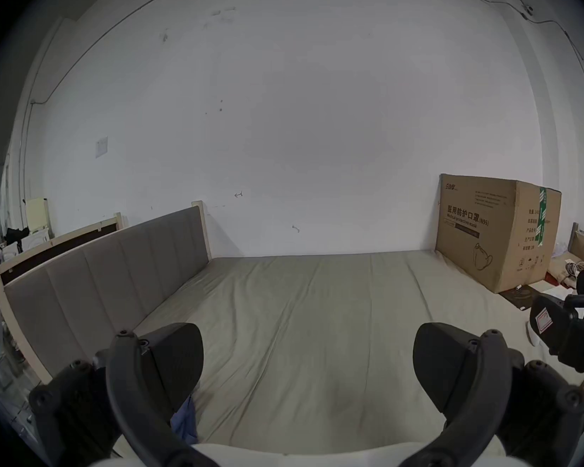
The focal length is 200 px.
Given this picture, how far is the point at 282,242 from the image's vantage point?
0.635 metres

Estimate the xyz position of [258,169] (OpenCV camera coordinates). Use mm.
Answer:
(-103, -190, 579)

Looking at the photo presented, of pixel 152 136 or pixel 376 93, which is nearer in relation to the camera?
pixel 376 93

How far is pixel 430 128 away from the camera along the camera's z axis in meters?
0.470

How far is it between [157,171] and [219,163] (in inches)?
10.56

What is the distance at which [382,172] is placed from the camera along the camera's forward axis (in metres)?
0.537

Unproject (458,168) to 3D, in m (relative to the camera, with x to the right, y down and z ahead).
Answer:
(0.552, -0.222, 0.493)

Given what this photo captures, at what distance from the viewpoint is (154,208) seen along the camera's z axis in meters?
0.653

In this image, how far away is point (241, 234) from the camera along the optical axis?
643 millimetres

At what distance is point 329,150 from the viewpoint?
0.539m

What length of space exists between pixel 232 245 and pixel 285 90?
0.517 metres

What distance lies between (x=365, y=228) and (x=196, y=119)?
2.153 feet

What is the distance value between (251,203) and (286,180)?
0.425 ft

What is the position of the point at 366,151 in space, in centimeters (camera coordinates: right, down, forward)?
(21.4, -23.9, 52.5)

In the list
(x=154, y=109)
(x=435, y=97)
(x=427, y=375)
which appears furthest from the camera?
(x=154, y=109)

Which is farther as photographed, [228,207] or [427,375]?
[228,207]

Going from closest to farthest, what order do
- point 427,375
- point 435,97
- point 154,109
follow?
point 427,375 → point 435,97 → point 154,109

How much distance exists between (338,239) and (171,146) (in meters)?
0.649

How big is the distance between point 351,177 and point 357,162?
0.047 meters

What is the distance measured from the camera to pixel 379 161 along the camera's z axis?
1.735 ft

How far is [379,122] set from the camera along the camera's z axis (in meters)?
0.491

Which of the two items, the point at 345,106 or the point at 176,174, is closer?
the point at 345,106

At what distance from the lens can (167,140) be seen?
1.890 ft
